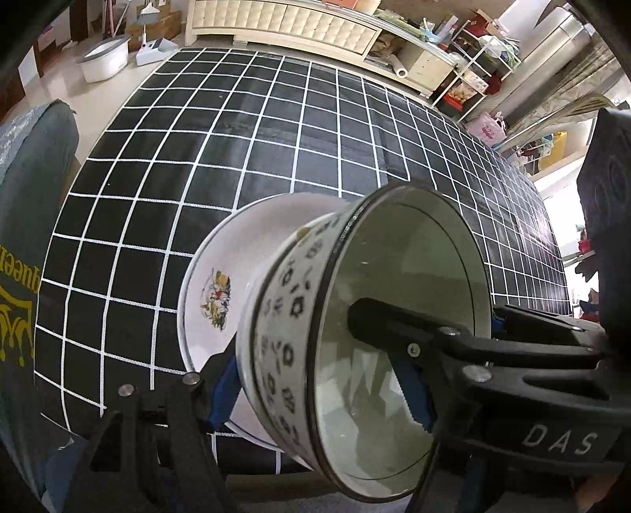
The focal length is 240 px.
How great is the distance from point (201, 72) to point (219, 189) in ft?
0.775

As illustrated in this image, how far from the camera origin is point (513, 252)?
1.153ft

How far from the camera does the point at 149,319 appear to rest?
151 mm

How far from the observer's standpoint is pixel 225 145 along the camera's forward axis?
21.8 cm

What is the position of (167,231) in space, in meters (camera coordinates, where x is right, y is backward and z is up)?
(-0.128, -0.175, 0.028)

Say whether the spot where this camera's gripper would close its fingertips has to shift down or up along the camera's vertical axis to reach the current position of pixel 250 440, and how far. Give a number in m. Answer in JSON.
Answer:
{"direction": "down", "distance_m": 0.067}

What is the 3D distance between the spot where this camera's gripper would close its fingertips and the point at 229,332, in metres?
0.061

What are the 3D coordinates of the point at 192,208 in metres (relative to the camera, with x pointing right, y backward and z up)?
(-0.111, -0.189, 0.050)

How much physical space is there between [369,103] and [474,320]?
0.372 m

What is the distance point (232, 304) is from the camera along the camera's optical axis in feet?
0.498

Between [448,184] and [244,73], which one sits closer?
[244,73]

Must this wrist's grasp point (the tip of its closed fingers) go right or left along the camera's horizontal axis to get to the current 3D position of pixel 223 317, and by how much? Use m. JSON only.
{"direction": "left", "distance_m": 0.061}

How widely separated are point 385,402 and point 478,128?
6.822 ft

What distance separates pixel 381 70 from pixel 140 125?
5.300ft

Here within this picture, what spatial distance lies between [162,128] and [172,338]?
0.225 metres

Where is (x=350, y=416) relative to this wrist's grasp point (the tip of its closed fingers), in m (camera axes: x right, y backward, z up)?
(0.015, 0.033, -0.037)

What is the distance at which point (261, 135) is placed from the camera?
9.30 inches

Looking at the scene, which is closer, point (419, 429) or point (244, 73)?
point (419, 429)

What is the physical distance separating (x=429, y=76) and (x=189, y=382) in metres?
1.933

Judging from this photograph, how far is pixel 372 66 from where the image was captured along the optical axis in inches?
45.22

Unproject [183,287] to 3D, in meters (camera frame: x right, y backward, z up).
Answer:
(-0.079, -0.125, -0.013)

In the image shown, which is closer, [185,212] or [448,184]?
[185,212]

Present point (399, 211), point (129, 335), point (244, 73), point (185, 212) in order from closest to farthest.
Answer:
point (399, 211), point (129, 335), point (185, 212), point (244, 73)

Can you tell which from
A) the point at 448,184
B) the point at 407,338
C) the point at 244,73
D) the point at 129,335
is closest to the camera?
the point at 407,338

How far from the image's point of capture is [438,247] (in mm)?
102

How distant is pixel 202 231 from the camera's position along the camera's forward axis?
186 mm

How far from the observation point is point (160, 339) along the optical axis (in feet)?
0.491
